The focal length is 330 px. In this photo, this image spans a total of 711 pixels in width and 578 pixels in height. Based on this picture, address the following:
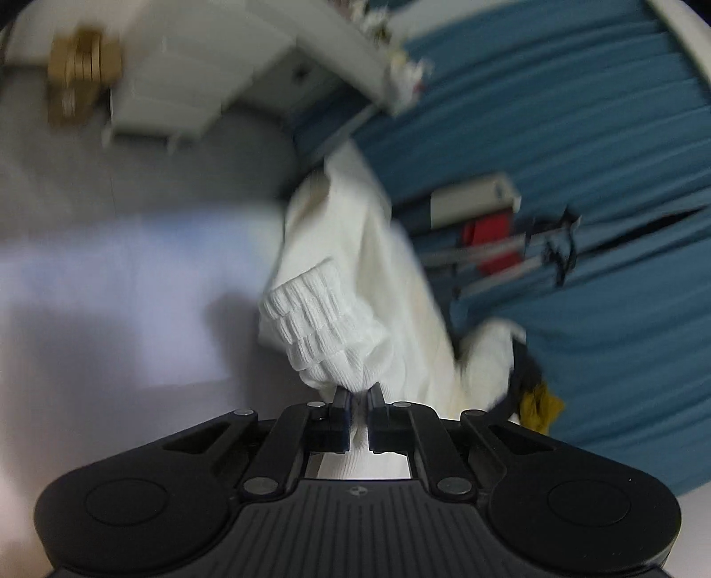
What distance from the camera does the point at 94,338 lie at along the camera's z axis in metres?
0.660

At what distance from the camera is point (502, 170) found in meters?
1.508

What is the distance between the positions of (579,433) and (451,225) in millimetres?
1387

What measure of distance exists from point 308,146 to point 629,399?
2.389 meters

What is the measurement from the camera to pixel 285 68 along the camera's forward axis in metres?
1.364

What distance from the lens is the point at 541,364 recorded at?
61.77 inches

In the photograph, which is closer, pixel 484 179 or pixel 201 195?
pixel 201 195

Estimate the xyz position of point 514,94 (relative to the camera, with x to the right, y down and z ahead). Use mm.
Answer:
(828, -1144, 1384)

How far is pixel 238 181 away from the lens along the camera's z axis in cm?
135.7

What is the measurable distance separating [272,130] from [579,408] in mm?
2374

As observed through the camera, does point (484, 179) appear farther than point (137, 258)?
Yes

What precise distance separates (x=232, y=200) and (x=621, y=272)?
6.180ft

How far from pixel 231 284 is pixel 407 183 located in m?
1.100

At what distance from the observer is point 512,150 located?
1.461m

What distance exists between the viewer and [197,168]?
3.816 feet

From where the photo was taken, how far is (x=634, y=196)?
1208 millimetres

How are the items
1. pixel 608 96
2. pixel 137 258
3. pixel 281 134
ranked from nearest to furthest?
pixel 137 258, pixel 608 96, pixel 281 134

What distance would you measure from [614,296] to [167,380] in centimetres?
192.8

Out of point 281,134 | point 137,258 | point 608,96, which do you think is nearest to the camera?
point 137,258

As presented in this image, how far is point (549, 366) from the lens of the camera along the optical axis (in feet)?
5.095

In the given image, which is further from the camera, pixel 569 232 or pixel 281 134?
pixel 281 134

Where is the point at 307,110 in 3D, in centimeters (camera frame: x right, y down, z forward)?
(-33.0, -121.3, 178.4)

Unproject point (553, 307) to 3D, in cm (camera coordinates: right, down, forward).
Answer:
(98.6, 0.1, 150.1)
